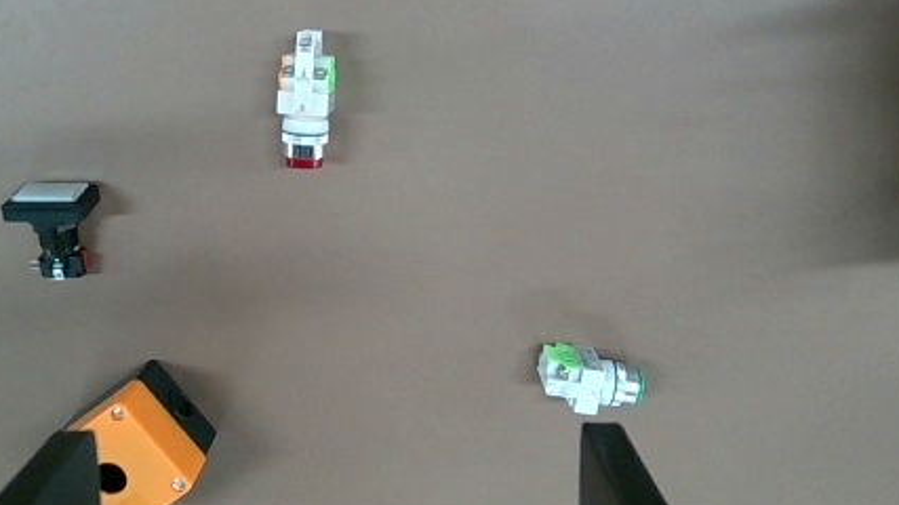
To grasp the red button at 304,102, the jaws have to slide left.
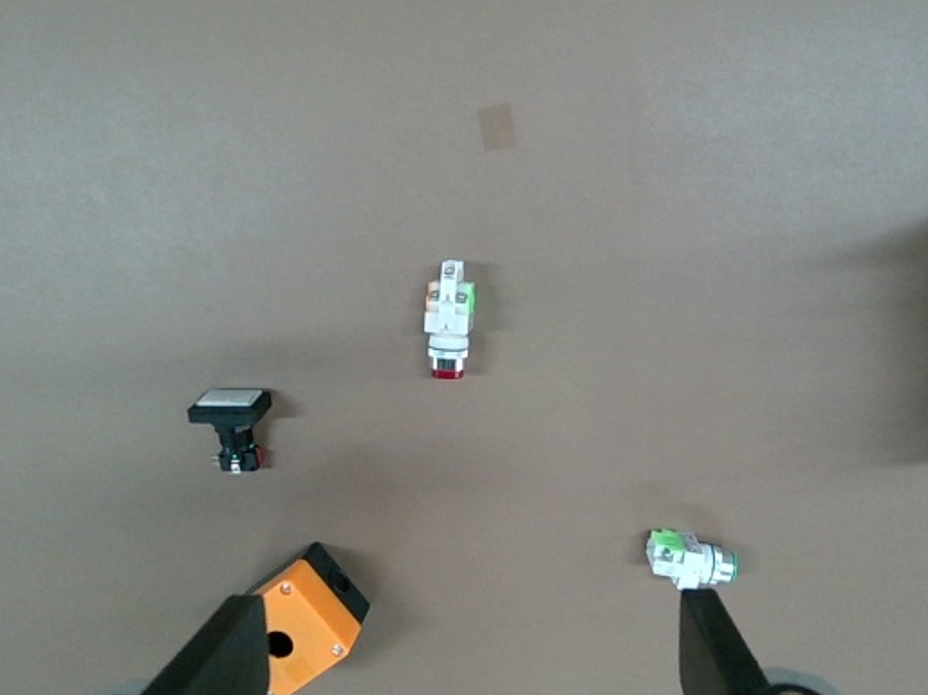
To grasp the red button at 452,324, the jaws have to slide left.
